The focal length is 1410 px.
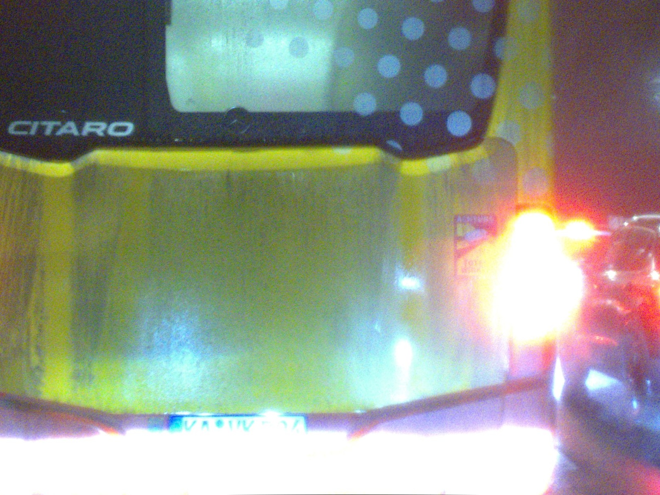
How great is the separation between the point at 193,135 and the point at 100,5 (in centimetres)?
61

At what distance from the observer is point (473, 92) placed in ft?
17.7

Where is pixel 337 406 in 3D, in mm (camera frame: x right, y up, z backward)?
(28, -603, -5375)

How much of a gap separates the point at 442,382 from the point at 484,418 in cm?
21

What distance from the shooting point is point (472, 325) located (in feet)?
17.7

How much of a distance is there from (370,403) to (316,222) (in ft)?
2.34

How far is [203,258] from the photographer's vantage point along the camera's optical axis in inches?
211

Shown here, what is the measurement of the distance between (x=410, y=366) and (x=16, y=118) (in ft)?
5.79

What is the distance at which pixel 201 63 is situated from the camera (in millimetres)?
5345

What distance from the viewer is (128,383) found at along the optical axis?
5353 mm

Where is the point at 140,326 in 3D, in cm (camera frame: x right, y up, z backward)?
(-72, -30, -536)

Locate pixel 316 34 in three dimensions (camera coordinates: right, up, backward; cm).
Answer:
(-5, 80, -535)

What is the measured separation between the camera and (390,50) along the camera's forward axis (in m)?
5.36

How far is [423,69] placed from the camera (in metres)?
5.39

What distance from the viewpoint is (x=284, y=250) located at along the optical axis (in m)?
5.35

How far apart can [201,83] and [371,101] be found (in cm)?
65

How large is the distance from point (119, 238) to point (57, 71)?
0.67 meters

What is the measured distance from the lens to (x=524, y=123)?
17.8 ft
